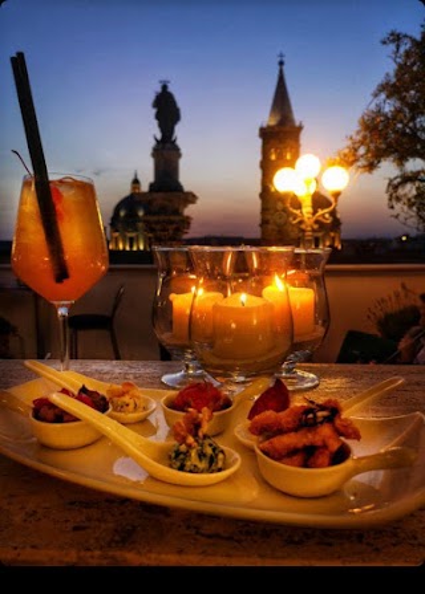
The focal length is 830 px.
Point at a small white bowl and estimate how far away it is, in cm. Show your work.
Location: (328, 474)
Edges: (264, 479), (416, 456)
Size in pixels = sqrt((416 - 264)^2 + (479 - 456)^2) = 154 px
Actual size ≈ 10.3 cm
Depth = focal length * actual size / size in pixels = 830 * 10.3 / 154 = 55.5 cm
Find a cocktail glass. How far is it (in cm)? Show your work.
Location: (72, 244)
Edges: (60, 174), (61, 369)
Size in pixels = sqrt((61 - 60)^2 + (369 - 174)^2) = 195 px
Actual size ≈ 18.4 cm
Depth = focal length * actual size / size in pixels = 830 * 18.4 / 195 = 78.3 cm
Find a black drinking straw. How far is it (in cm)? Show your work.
Location: (40, 166)
Edges: (16, 52), (61, 280)
Size in pixels = sqrt((61 - 16)^2 + (280 - 52)^2) = 232 px
Actual size ≈ 20.3 cm
Depth = focal length * actual size / size in pixels = 830 * 20.3 / 232 = 72.6 cm
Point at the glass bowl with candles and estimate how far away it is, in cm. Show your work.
Location: (241, 312)
Edges: (237, 390), (241, 247)
Size in pixels = sqrt((241 - 237)^2 + (390 - 247)^2) = 143 px
Actual size ≈ 13.0 cm
Depth = focal length * actual size / size in pixels = 830 * 13.0 / 143 = 75.5 cm
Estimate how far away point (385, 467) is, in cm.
57.7
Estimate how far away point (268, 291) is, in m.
0.78
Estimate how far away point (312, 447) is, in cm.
57.1
